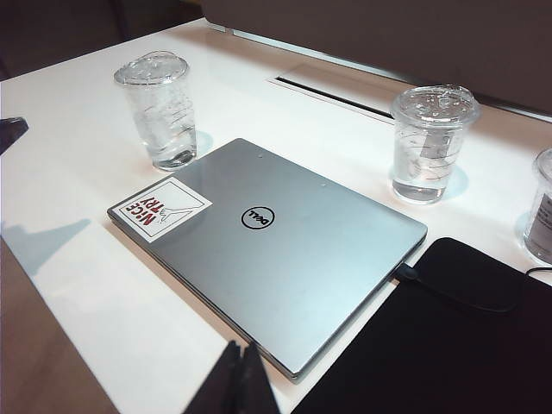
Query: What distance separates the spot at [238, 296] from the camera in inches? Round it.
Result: 15 in.
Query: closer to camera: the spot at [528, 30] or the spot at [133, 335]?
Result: The spot at [133, 335].
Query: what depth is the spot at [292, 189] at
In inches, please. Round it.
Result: 20 in.
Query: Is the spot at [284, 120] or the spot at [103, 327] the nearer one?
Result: The spot at [103, 327].
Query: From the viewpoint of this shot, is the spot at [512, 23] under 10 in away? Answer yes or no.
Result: No.
